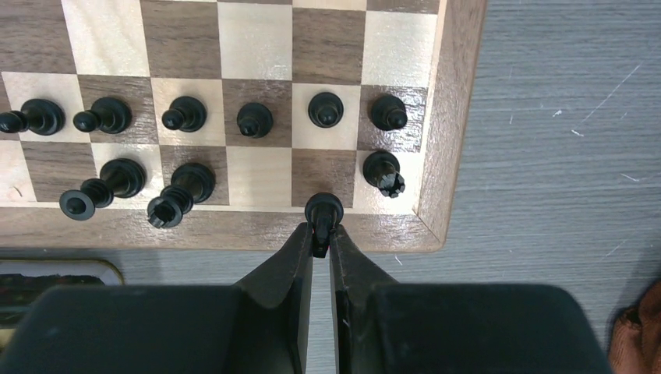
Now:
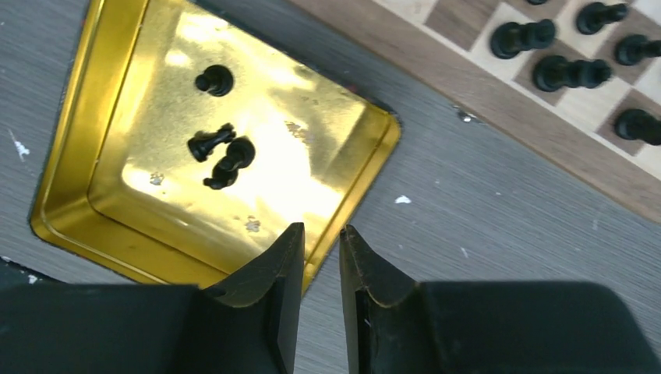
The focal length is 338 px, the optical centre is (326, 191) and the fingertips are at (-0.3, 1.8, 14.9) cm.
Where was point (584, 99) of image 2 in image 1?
[250, 183]
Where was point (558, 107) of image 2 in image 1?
[232, 204]
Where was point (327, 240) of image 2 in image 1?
out of view
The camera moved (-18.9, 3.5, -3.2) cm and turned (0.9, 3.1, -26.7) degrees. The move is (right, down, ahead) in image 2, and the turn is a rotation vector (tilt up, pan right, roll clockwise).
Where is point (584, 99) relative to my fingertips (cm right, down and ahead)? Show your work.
In image 1: (250, 183)
Lens distortion: small
Corrected for the turn = (250, 183) rotated by (-0.9, -3.1, 26.7) degrees = (242, 150)
Disparity in x = 242 - 584 = -342 px
Pixels from centre = 242 - 326 = -84 px
Depth = (focal length · move right - pixels from centre · move ahead) / disparity = (338 · (-18.9) - (-84) · (-3.2)) / (-342) = (-6388.2 - 268.8) / (-342) = -6657 / (-342) = 19.5 cm
Right of the camera ≈ 15.1 cm
Down from the camera ≈ -5.4 cm
From the fingertips = (right, down, depth) - fingertips = (15.1, -5.4, 19.5) - (-0.3, 1.8, 14.9) = (15.4, -7.2, 4.6) cm
Between the fingers? no
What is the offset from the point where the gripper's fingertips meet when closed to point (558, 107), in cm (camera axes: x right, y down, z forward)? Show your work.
In image 1: (232, 204)
Lens distortion: small
Corrected for the turn = (232, 204) rotated by (-0.9, -3.1, 26.7) degrees = (216, 161)
Disparity in x = 216 - 558 = -342 px
Pixels from centre = 216 - 326 = -110 px
Depth = (focal length · move right - pixels from centre · move ahead) / disparity = (338 · (-18.9) - (-110) · (-3.2)) / (-342) = (-6388.2 - 352) / (-342) = -6740.2 / (-342) = 19.7 cm
Right of the camera ≈ 13.7 cm
Down from the camera ≈ -4.9 cm
From the fingertips = (right, down, depth) - fingertips = (13.7, -4.9, 19.7) - (-0.3, 1.8, 14.9) = (14.0, -6.7, 4.8) cm
Between the fingers? no
